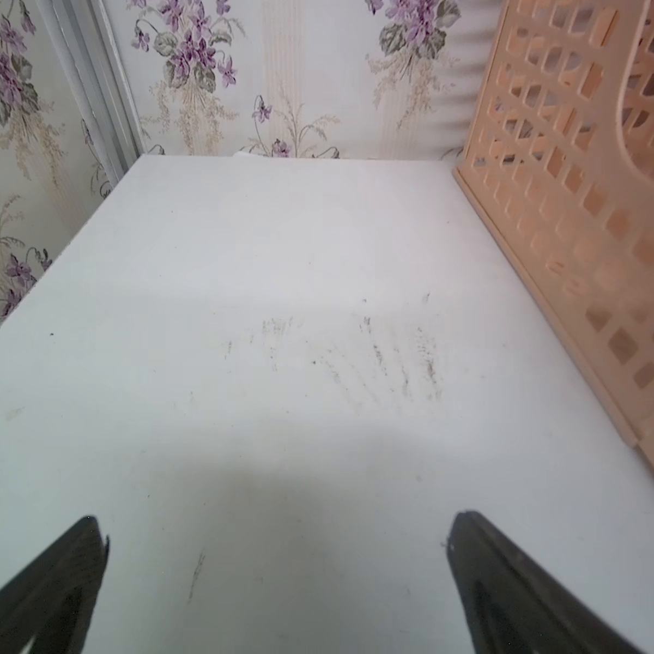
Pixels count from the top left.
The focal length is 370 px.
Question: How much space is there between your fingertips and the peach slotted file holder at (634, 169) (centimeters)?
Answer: 22.0

